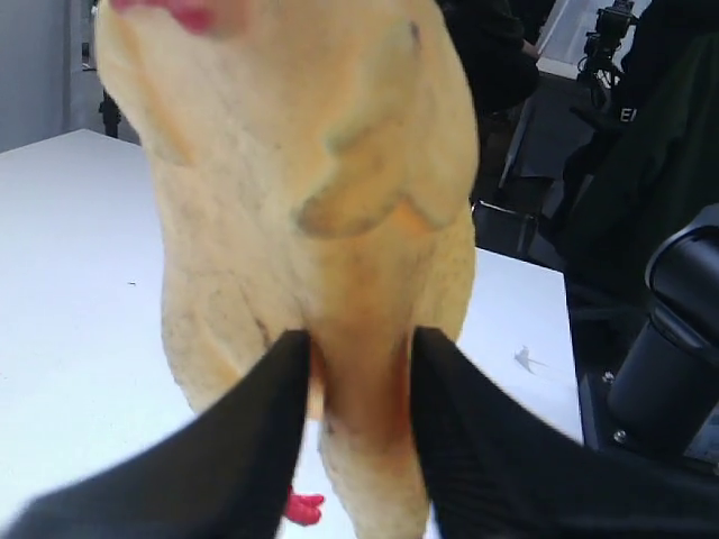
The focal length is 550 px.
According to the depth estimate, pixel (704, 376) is 36.3 centimetres from the camera.
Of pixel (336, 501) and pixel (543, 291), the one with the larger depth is pixel (543, 291).
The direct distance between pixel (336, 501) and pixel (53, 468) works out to 16.4 centimetres.
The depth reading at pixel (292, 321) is 11.5 centimetres.
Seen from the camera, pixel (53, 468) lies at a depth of 31.8 centimetres.
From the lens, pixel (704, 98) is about 119.5 centimetres away.
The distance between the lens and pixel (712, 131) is 120.7 centimetres.
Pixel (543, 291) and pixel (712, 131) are 85.5 centimetres apart.
